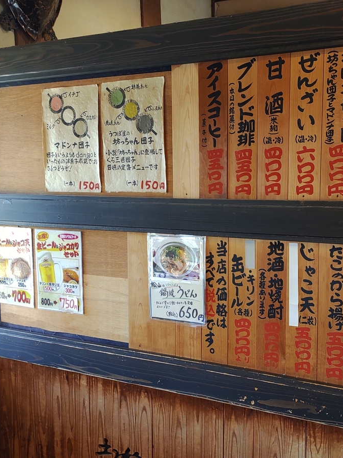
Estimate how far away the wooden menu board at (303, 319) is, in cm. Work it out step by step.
Edge pixels: (303, 242), (300, 377)
Real span ≈ 38.4 cm
Apparent span = √((303 - 300)² + (377 - 242)²) = 135 px
Focal length ≈ 480 px
Depth = focal length · real span / apparent span = 480 · 38.4 / 135 = 136.5 cm
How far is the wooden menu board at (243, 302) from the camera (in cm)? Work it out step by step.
Edge pixels: (243, 239), (242, 366)
Real span ≈ 38.9 cm
Apparent span = √((243 - 242)² + (366 - 239)²) = 127 px
Depth = focal length · real span / apparent span = 480 · 38.9 / 127 = 147.0 cm
